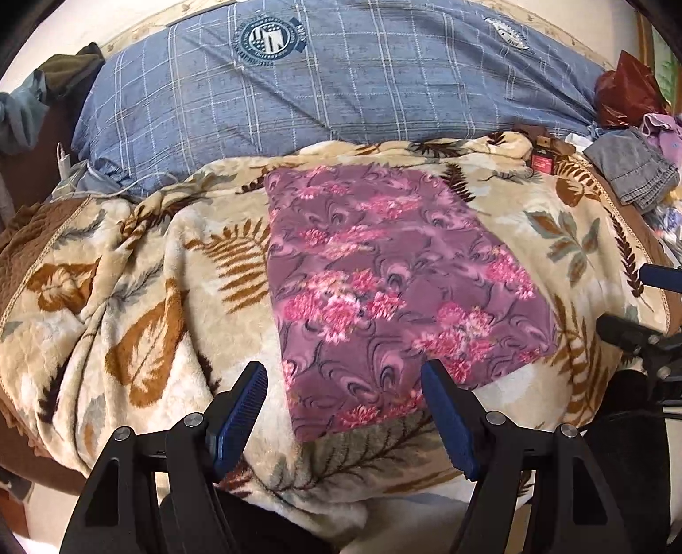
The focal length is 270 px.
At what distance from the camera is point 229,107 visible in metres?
0.374

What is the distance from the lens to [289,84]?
0.372 metres

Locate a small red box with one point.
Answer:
[542, 160]

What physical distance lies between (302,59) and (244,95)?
11.9cm

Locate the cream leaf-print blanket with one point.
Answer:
(132, 300)

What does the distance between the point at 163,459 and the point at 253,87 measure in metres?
0.499

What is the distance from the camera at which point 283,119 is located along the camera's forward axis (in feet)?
1.288

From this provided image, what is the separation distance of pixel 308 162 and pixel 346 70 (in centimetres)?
18.9

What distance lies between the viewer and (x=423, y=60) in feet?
1.184

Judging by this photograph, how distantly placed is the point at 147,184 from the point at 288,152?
0.890 feet

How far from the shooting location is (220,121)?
1.245ft

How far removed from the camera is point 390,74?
374 mm

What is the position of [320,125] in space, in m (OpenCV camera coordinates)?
(-0.034, -0.250, 0.403)

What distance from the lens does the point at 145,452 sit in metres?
0.055

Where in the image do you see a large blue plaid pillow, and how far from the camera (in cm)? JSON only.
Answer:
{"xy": [340, 79], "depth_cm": 37.6}

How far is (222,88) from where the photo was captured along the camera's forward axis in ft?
1.178

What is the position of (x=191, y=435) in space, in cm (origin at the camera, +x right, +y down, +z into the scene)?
(-4.7, 4.9, 6.5)

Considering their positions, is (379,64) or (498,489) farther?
(379,64)
